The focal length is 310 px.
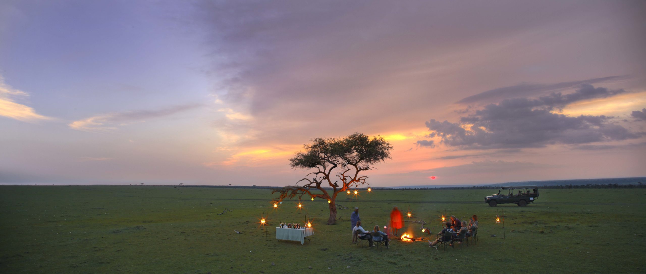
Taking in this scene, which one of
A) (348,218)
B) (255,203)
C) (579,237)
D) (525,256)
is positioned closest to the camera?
(525,256)

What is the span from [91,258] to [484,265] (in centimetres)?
1776

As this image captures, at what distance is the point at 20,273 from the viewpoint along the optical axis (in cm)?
1244

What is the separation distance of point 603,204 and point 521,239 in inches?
1190

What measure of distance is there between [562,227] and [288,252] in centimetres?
1830

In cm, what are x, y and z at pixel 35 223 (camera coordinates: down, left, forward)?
(773, 2564, 2739)

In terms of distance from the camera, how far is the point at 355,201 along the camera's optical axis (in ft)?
186

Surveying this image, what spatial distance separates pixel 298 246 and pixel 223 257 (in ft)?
14.0

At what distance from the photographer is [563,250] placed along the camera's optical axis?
14.3 m

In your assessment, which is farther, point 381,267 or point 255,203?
point 255,203

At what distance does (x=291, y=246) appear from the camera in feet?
56.2

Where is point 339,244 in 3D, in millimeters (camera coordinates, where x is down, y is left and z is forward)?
(6085, -940, 17453)

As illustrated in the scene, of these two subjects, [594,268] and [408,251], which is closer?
[594,268]

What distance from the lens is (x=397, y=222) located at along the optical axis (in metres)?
18.7

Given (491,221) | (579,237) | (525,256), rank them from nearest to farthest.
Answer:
(525,256) → (579,237) → (491,221)

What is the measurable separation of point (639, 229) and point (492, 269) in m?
14.9

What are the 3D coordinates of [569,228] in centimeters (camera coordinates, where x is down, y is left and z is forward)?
(595, -1607, 2003)

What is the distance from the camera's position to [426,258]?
44.8 ft

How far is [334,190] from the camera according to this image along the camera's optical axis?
83.8 ft

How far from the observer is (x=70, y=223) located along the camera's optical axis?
27.7m

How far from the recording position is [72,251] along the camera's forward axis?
1620cm

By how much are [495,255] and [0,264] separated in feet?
73.2
